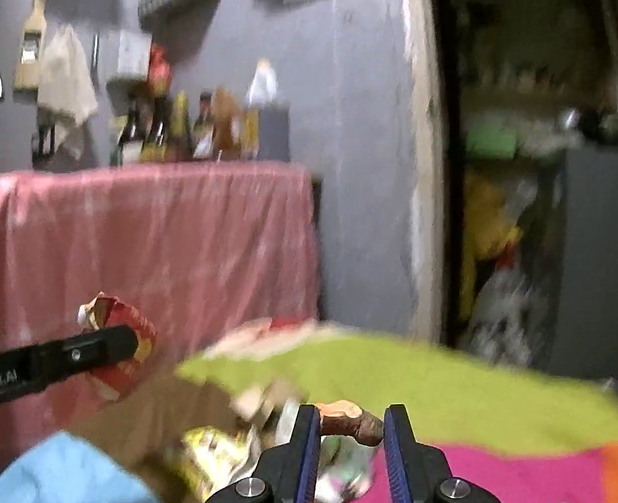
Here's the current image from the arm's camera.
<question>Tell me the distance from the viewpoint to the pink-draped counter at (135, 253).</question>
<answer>41.7 cm</answer>
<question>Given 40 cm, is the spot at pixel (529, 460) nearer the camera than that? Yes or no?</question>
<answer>yes</answer>
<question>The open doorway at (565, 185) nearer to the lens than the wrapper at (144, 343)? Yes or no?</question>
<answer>no</answer>
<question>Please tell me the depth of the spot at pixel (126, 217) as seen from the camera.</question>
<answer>40.3 cm</answer>
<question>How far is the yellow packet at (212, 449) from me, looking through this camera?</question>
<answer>22.2 cm</answer>
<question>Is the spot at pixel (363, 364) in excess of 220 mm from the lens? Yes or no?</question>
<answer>yes</answer>
